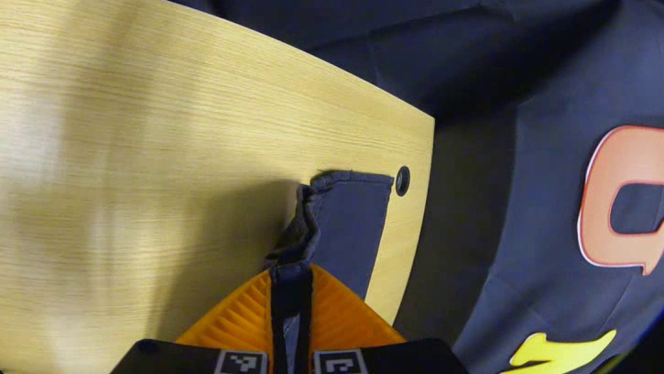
the wooden table seen at x=81, y=138 depth - 147 millimetres
depth to the spot at pixel x=536, y=242 - 436 millimetres
farther from camera (the spot at pixel x=105, y=24 vs the spot at pixel x=388, y=235) - the spot at pixel x=388, y=235
